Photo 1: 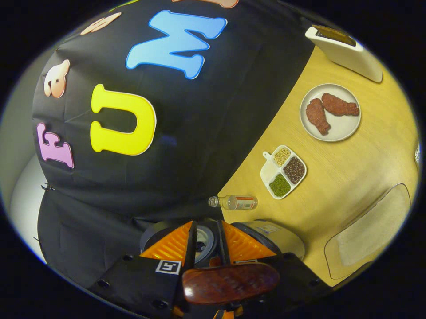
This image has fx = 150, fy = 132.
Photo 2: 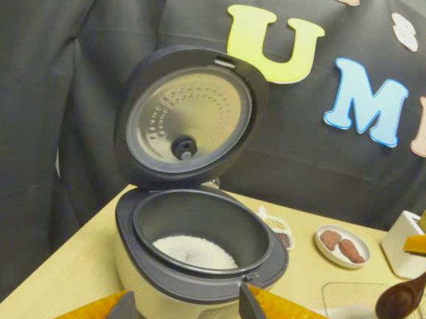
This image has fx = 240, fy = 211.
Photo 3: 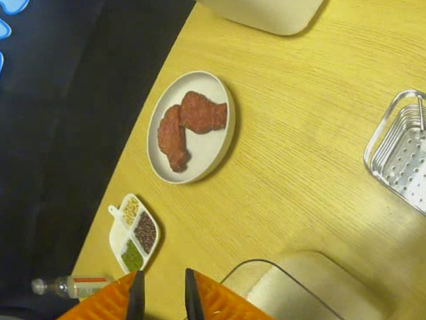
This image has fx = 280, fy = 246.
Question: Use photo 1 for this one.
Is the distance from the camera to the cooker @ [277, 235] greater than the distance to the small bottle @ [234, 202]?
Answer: No

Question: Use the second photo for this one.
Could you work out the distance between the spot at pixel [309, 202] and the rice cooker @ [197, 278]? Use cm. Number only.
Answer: 77.0

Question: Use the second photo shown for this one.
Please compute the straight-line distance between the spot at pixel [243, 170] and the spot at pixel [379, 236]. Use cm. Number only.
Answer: 69.0

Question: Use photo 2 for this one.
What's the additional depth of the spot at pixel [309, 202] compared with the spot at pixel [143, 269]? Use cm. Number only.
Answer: 65.1

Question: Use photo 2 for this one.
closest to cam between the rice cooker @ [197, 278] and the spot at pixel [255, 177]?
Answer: rice cooker @ [197, 278]

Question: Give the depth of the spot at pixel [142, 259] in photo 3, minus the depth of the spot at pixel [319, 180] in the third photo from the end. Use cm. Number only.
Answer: 18.0

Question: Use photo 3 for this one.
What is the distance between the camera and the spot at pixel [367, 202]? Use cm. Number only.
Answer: 26.5

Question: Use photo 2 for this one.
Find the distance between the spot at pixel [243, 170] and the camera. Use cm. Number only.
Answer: 86.4

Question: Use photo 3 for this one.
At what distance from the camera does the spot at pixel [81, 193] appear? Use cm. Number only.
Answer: 68.4

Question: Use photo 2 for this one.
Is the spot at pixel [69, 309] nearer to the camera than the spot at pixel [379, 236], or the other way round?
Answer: spot at pixel [69, 309]

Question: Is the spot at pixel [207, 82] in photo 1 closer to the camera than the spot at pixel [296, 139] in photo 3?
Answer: No

